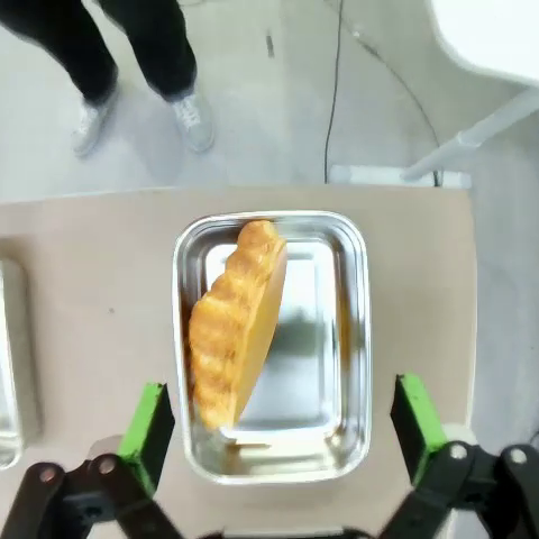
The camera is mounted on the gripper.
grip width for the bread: 57 millimetres.
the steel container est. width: 126 millimetres.
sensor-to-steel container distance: 285 millimetres.
